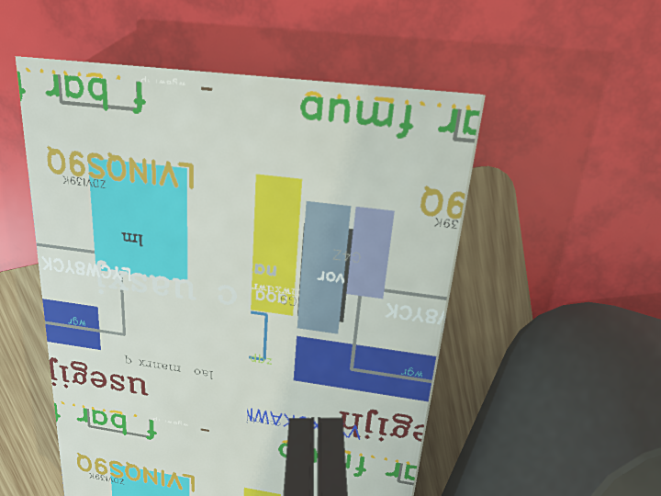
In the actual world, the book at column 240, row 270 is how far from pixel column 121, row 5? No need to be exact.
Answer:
12 centimeters
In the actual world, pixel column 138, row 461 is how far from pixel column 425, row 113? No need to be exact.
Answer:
20 centimeters
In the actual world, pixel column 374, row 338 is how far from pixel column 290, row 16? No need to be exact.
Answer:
13 centimeters
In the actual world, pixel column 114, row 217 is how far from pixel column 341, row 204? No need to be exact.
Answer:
9 centimeters
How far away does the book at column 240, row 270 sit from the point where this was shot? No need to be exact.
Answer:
17 centimeters
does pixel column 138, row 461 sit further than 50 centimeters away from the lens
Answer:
nope
